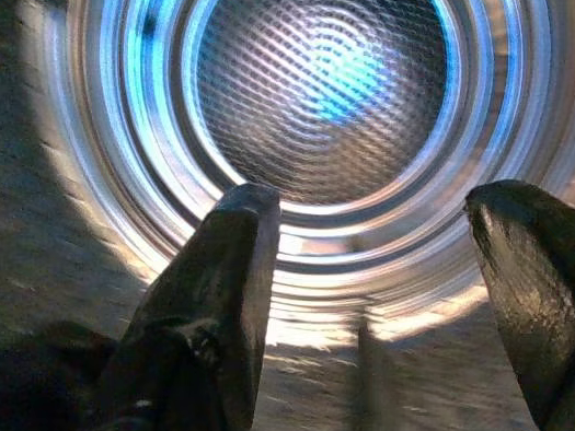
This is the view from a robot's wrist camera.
I'm trying to figure out if the washing machine drum seen at (329, 77) or the spot at (554, 274) is closer to the camera. Which?
1: the washing machine drum seen at (329, 77)
2: the spot at (554, 274)
2
Does the spot at (541, 233) appear deeper in the image than the spot at (158, 36)?
1: No
2: Yes
1
The spot at (543, 430) vs the spot at (278, 38): is the first one farther from the camera?
1: No
2: Yes
1
